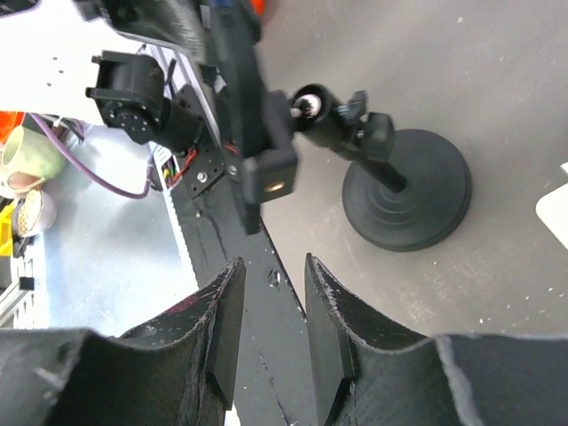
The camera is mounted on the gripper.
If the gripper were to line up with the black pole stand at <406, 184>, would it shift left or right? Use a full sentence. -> In the photo, the black pole stand at <406, 184> is found to the right of the gripper.
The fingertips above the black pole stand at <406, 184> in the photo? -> No.
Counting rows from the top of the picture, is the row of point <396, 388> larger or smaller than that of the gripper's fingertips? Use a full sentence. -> The row number is larger for point <396, 388>.
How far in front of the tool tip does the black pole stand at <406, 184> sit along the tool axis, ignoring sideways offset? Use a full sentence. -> The forward offset of the black pole stand at <406, 184> from the gripper's fingertips along the gripper's pointing direction is 14.0 centimetres.
